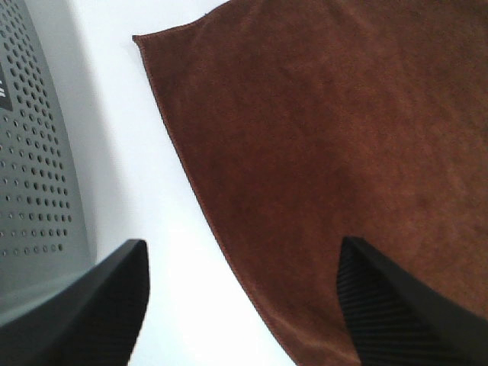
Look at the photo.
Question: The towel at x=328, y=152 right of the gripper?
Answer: yes

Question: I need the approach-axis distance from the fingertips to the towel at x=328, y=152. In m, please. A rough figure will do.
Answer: about 0.21 m

